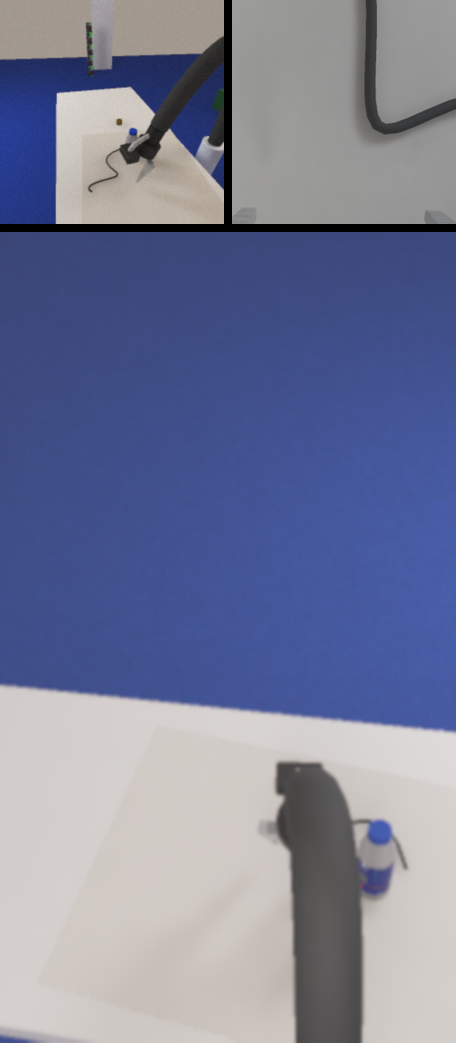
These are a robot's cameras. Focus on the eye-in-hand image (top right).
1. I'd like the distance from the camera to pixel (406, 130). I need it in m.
0.124 m
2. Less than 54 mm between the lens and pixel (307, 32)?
no
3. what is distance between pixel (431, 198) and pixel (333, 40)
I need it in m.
0.100 m
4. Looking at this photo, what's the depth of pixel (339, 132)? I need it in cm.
12.3 cm
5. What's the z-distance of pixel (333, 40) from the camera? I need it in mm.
132 mm
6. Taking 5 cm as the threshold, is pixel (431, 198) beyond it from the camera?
yes
